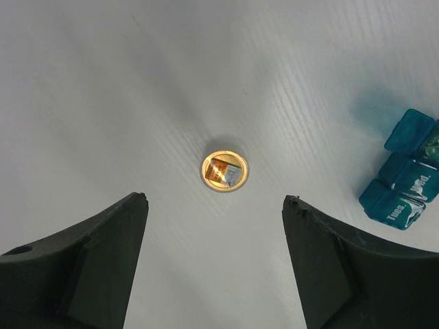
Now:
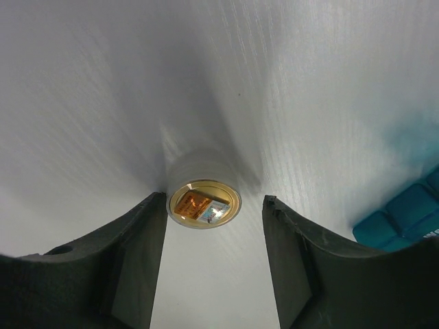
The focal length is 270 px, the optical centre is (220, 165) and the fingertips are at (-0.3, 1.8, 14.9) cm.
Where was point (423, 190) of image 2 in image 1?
[401, 154]
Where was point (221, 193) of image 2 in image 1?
[235, 159]
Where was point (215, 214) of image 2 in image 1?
[232, 177]
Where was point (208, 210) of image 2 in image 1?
[226, 173]
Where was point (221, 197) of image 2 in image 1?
[235, 163]
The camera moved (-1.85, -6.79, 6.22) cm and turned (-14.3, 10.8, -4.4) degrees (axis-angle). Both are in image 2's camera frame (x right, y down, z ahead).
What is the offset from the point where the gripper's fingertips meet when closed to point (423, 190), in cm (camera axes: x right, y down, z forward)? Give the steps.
In image 1: (401, 154)
Lens distortion: small
Corrected for the turn = (401, 154) rotated by (14.3, -10.8, 4.4) degrees = (342, 100)
Parallax in y = 100 − 190 = -90 px
Pixels from centre = 100 − 165 = -65 px
Depth = (focal length × move down − pixels from centre × move ahead) ÷ parallax = (270 × (-6.79) − (-65) × 6.22) ÷ (-90) = (-1833.3 − (-404.3)) ÷ (-90) = -1429 ÷ (-90) = 15.9 cm
Right of the camera = (x − centre x) × depth ÷ focal length = (423 − 220) × 15.9 ÷ 270 = 12.0 cm
Down from the camera = (y − centre y) × depth ÷ focal length = (190 − 165) × 15.9 ÷ 270 = 1.5 cm
Offset = (right, down, depth) − fingertips = (12.0, 1.5, 15.9) − (-0.3, 1.8, 14.9) = (12.3, -0.3, 1.0) cm
Between the fingers? no
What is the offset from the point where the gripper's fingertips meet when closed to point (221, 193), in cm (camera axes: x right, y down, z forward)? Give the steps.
In image 1: (235, 159)
Lens distortion: small
Corrected for the turn = (235, 159) rotated by (14.3, -10.8, 4.4) degrees = (186, 89)
Parallax in y = 89 − 193 = -104 px
Pixels from centre = 89 − 165 = -76 px
Depth = (focal length × move down − pixels from centre × move ahead) ÷ parallax = (270 × (-6.79) − (-76) × 6.22) ÷ (-104) = (-1833.3 − (-472.72)) ÷ (-104) = -1360.58 ÷ (-104) = 13.1 cm
Right of the camera = (x − centre x) × depth ÷ focal length = (221 − 220) × 13.1 ÷ 270 = 0.0 cm
Down from the camera = (y − centre y) × depth ÷ focal length = (193 − 165) × 13.1 ÷ 270 = 1.4 cm
Offset = (right, down, depth) − fingertips = (0.0, 1.4, 13.1) − (-0.3, 1.8, 14.9) = (0.3, -0.4, -1.8) cm
Between the fingers? maybe
